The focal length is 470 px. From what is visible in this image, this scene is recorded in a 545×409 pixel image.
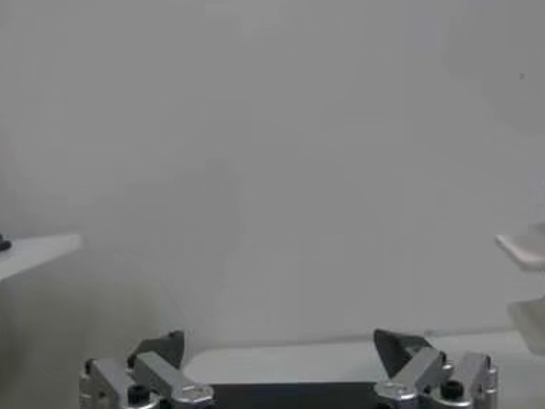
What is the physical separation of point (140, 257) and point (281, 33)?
0.373 metres

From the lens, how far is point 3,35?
2.231ft

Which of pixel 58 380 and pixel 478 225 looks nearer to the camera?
pixel 478 225

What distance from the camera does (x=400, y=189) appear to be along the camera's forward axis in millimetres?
634

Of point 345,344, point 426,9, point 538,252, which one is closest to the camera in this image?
point 538,252

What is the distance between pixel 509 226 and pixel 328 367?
0.297m

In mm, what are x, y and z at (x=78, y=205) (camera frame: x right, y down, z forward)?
(-293, 1, 702)

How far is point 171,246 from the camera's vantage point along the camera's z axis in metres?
0.690

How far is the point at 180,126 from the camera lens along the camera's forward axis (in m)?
0.663

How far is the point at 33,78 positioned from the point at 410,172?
550mm

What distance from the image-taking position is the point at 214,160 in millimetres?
663

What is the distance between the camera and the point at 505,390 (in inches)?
19.30

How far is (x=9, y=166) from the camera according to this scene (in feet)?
2.324

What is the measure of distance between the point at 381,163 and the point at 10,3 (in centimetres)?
56.9

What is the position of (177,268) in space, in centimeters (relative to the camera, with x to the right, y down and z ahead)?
(-14.1, 9.5, 69.4)

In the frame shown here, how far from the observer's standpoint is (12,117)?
0.696 metres

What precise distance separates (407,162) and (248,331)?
1.081ft

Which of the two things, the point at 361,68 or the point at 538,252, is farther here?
the point at 361,68

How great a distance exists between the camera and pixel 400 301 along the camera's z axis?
654mm

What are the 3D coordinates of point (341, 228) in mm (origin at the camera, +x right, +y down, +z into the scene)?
(94, 33, 652)

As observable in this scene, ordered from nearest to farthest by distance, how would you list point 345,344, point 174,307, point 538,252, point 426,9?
1. point 538,252
2. point 426,9
3. point 345,344
4. point 174,307

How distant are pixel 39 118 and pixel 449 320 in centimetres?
65.4

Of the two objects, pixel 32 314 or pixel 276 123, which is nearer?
pixel 276 123
